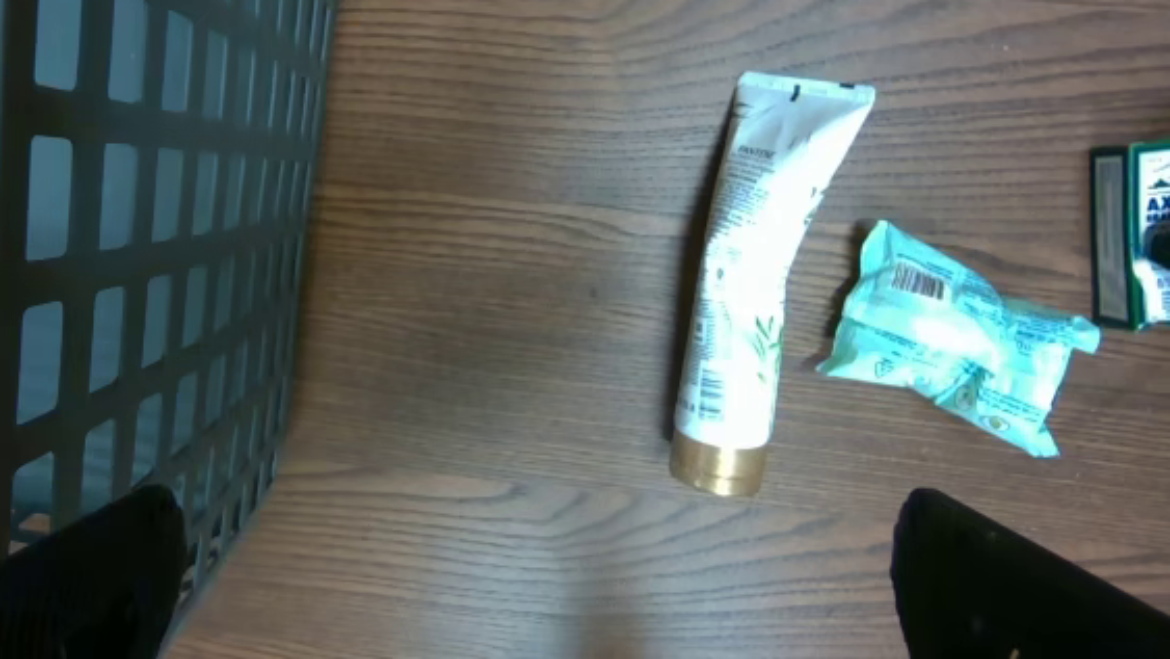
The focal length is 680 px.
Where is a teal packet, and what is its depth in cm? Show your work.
Pixel: (948, 339)
Endpoints: (939, 405), (987, 283)
Apparent size = √((987 − 939)² + (405 − 283)²) = 131 px
Physical size ≈ 6.5 cm
Distance from the camera = focal length × physical size / apparent size = 680 × 6.5 / 131 = 33.7 cm
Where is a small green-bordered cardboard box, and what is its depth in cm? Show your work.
Pixel: (1141, 171)
Endpoints: (1140, 144), (1140, 327)
Apparent size = 327 − 144 = 183 px
Physical size ≈ 9.3 cm
Distance from the camera = focal length × physical size / apparent size = 680 × 9.3 / 183 = 34.6 cm
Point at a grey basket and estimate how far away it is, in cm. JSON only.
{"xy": [90, 148], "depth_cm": 15.2}
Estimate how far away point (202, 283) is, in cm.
23.0
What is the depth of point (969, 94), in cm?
34.7
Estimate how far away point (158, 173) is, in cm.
18.6
